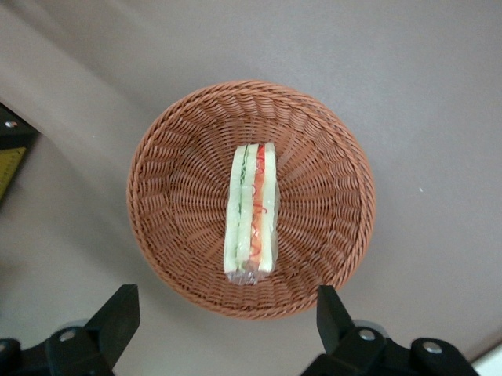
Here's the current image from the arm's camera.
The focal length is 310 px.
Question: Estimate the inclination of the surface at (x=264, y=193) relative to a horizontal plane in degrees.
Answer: approx. 37°

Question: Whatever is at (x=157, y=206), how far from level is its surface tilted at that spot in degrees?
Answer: approx. 60°

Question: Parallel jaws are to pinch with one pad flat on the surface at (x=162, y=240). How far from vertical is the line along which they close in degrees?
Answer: approx. 59°

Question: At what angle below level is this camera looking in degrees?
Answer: approx. 74°

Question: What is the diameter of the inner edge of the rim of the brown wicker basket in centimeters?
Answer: approx. 27.3 cm

